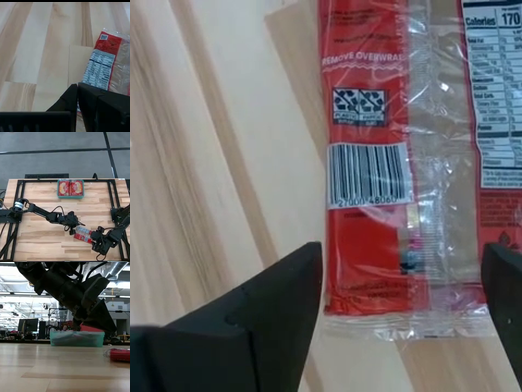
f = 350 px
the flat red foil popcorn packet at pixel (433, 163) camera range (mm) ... 148
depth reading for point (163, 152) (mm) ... 191
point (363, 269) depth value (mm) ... 144
